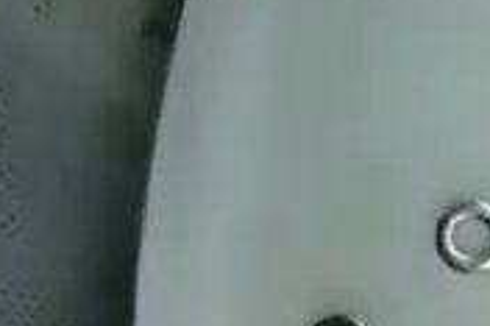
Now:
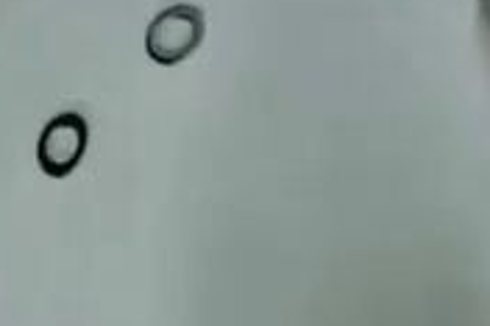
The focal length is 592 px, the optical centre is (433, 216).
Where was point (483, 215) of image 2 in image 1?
out of view
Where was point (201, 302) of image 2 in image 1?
out of view
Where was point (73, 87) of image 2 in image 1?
[468, 174]
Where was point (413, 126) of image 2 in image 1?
out of view
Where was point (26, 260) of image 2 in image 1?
out of view
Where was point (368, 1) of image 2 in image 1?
out of view
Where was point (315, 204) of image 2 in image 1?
out of view
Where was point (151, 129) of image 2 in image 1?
out of view
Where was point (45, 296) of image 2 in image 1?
out of view
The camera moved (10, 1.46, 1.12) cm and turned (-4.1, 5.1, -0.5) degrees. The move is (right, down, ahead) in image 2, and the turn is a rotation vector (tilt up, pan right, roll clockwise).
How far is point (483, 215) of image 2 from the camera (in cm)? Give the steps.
In image 1: out of view, so can't triangulate
Depth by eye ≈ 14.4 cm
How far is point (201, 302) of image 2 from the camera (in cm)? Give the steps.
In image 1: out of view, so can't triangulate
Depth by eye ≈ 13.7 cm
